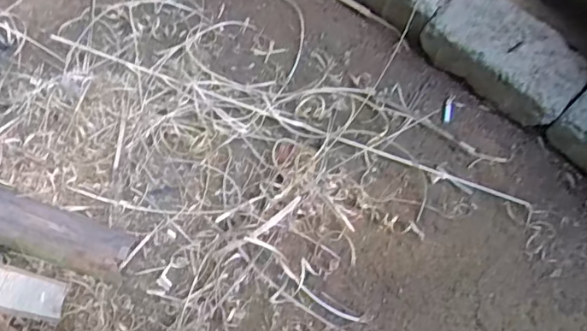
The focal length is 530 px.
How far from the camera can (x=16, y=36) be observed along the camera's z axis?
732 mm

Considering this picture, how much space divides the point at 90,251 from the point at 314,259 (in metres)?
0.268

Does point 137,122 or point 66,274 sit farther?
point 137,122

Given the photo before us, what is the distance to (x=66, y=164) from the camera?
2.135 feet

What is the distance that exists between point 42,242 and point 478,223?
534 mm

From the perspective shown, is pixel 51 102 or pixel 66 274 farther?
pixel 51 102

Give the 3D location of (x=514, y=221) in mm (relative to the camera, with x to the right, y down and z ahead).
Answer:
(281, 72, 691)

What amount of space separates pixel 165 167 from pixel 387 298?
0.324 meters

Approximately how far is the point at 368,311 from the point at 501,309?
158mm

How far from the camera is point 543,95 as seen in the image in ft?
2.241

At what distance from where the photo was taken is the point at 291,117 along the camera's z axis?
721mm

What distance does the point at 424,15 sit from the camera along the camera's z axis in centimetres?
74.5

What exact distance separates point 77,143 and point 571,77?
62.7 centimetres

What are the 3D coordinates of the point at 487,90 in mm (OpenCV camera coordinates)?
(256, -98, 730)

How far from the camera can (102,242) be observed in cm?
59.8

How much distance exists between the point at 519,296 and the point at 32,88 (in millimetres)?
674

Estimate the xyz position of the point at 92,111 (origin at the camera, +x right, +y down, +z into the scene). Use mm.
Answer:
(-263, -70, 678)

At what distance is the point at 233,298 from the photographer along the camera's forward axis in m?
0.601

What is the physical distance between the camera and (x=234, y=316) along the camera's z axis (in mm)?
579

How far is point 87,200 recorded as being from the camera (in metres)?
0.640

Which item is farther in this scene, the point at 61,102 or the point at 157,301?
the point at 61,102
